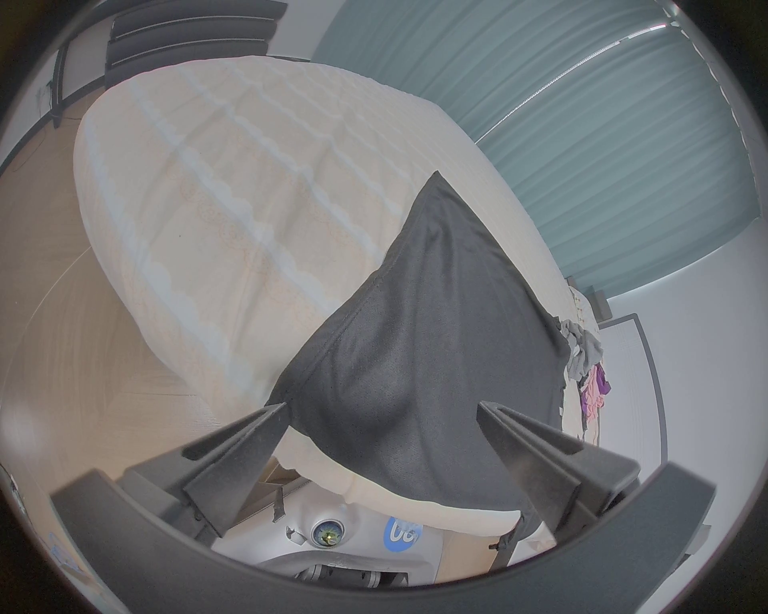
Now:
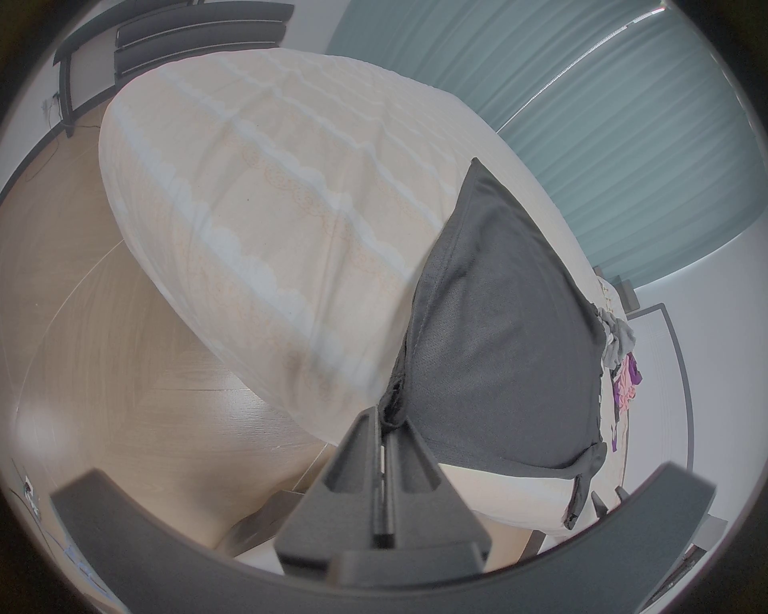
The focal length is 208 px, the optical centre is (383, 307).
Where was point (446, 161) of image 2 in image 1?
[398, 178]
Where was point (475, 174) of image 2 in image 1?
[431, 190]
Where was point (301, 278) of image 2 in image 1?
[219, 311]
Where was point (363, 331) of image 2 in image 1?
[272, 359]
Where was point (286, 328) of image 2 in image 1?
[206, 355]
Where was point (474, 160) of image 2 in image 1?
[435, 173]
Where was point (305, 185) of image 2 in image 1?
[232, 217]
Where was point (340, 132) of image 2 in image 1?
[281, 155]
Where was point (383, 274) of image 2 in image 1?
[298, 304]
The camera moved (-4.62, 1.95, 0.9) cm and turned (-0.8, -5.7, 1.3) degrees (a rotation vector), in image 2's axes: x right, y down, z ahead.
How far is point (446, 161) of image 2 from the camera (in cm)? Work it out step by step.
Match in image 1: (398, 178)
Lens distortion: too large to triangulate
Estimated depth: about 25.6 cm
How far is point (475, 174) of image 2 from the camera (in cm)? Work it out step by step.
Match in image 1: (431, 190)
Lens distortion: too large to triangulate
Estimated depth: about 27.9 cm
